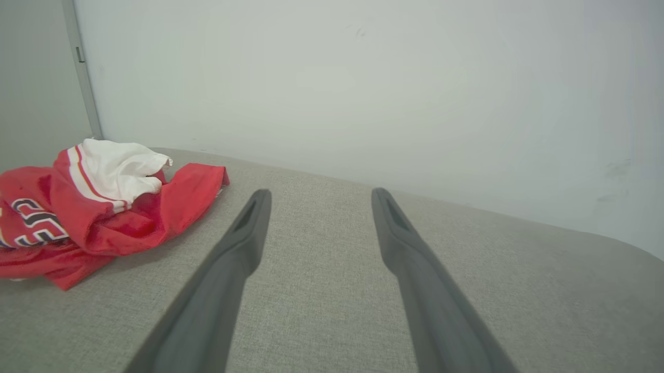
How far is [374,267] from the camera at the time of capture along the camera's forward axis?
289 millimetres

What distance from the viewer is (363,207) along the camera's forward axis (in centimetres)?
40.1

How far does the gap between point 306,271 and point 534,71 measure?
0.637 meters

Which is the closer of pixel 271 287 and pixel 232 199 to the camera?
pixel 271 287

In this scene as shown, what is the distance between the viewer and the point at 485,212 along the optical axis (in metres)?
0.482

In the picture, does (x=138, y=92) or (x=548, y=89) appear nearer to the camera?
(x=548, y=89)

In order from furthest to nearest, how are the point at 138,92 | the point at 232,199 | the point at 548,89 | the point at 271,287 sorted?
1. the point at 138,92
2. the point at 548,89
3. the point at 232,199
4. the point at 271,287

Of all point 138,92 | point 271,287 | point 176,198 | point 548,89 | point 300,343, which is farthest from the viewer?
point 138,92

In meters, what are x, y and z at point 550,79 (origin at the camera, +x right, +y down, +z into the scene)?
(0.487, -0.219, 0.542)

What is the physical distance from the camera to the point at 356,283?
0.867ft

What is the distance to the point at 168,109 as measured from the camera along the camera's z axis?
2.129 feet

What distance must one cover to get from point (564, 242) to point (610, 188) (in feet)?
1.324

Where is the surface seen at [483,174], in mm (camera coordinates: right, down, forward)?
(397, -8, 654)

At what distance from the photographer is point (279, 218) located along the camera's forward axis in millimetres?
334

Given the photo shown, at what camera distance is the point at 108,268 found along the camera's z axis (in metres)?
0.229

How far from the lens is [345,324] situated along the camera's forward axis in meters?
0.225

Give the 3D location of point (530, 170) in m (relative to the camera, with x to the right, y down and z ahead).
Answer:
(0.515, -0.019, 0.640)

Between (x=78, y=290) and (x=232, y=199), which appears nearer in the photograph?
(x=78, y=290)

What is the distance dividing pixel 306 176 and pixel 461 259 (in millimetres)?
283

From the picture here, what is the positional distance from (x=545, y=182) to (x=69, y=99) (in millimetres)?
1216

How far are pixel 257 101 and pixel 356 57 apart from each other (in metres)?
0.258

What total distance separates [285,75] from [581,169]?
0.780m

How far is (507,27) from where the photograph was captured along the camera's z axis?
19.97 inches
